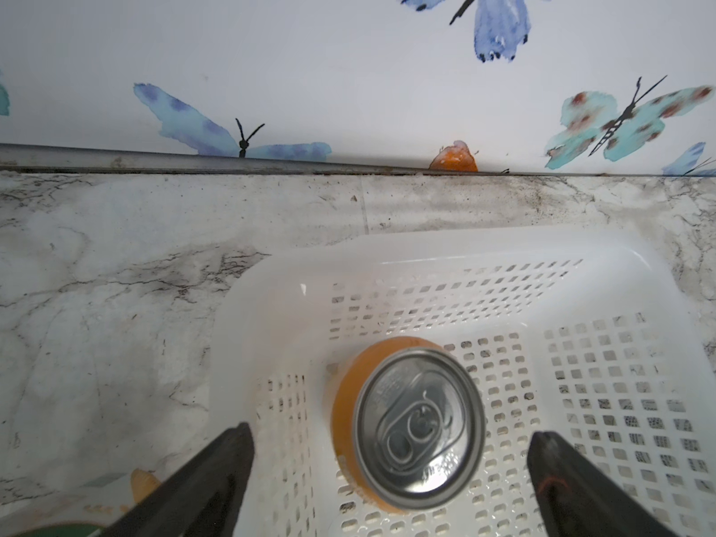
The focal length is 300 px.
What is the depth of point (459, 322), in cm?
23.6
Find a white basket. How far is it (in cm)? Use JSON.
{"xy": [553, 308], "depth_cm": 23.4}
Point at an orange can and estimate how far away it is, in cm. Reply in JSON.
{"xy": [407, 407], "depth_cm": 11.4}
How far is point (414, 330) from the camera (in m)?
0.229
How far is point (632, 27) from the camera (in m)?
0.210
